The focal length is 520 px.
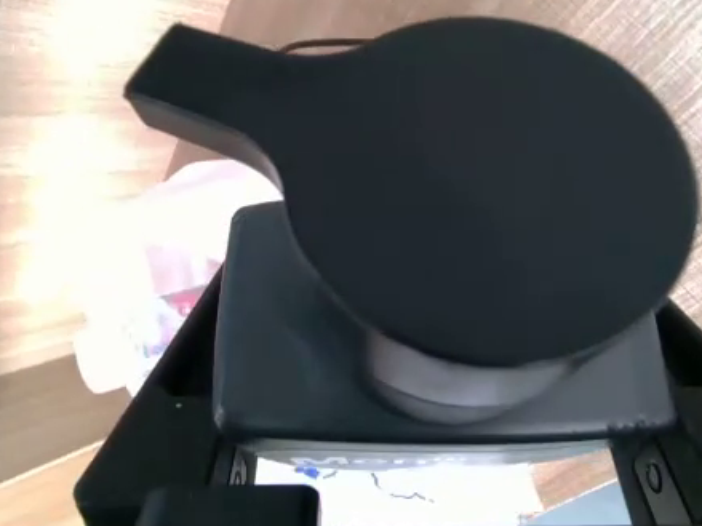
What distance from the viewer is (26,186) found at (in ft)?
1.579

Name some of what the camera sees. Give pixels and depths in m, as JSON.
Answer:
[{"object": "bag", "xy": [159, 286], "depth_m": 0.359}]

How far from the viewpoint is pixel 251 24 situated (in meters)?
0.435

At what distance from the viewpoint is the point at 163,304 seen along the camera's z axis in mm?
346

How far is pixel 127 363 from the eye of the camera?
12.77 inches

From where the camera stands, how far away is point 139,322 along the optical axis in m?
0.339

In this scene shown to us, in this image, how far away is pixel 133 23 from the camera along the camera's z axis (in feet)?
1.381

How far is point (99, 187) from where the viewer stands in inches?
21.11

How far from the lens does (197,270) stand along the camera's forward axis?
36.7 centimetres
